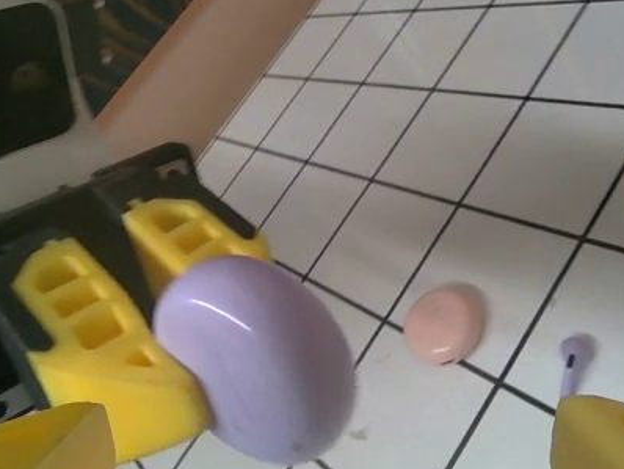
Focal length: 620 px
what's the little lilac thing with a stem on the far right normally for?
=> listening to audio
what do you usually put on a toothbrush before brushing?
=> toothpaste
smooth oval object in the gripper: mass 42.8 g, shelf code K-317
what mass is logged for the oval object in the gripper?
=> 42.8 g
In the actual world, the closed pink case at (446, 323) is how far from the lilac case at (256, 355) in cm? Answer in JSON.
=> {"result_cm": 27.5}
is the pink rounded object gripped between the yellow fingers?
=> no, it's on the tiled surface
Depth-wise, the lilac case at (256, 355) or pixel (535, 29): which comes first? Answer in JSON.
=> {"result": "lilac case at (256, 355)"}
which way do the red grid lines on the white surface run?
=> The grid lines are black, not red, and they run in two crossing directions.
